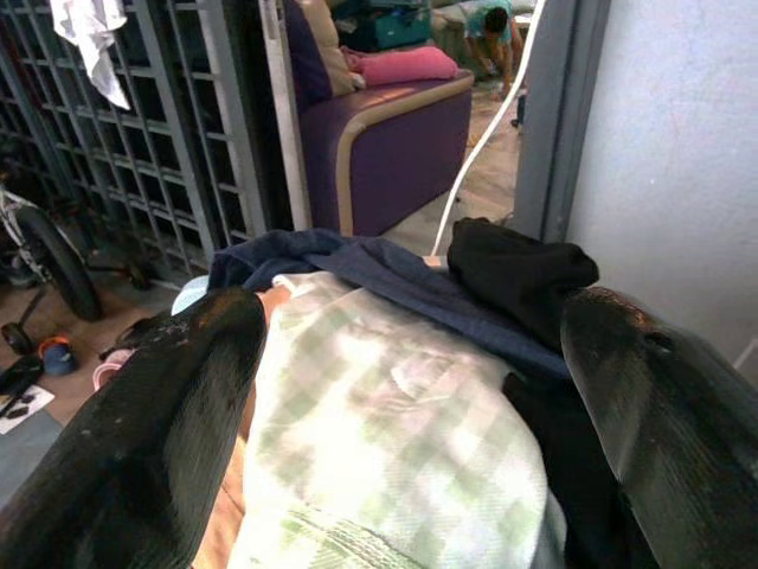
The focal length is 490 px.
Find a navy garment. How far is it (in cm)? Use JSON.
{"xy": [372, 263], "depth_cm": 31.7}
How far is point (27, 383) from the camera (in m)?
1.18
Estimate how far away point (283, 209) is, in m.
1.24
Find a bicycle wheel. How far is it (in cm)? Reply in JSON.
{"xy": [53, 254], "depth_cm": 121.4}
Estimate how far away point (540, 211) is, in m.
0.72
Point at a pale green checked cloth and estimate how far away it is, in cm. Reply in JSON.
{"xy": [393, 456], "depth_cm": 19.4}
